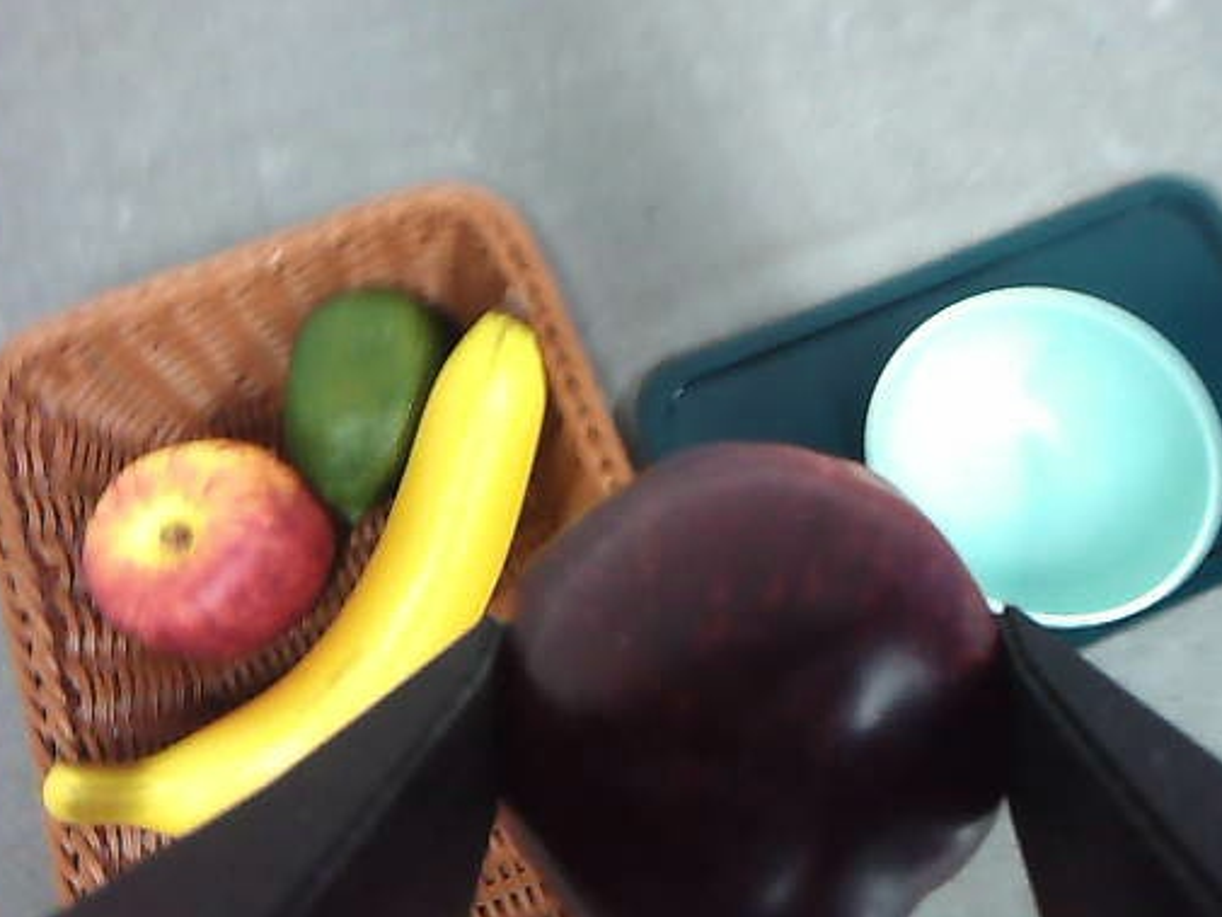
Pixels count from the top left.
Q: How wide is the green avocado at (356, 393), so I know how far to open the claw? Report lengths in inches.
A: 1.8 in.
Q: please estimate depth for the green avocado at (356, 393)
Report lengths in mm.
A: 375 mm.
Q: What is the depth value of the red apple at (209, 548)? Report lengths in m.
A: 0.343 m.
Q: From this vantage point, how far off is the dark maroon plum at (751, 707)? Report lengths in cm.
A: 9.6 cm.
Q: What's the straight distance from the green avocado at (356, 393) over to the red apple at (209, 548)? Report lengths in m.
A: 0.067 m.
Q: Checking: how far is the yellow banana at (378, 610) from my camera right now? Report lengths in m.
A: 0.360 m.
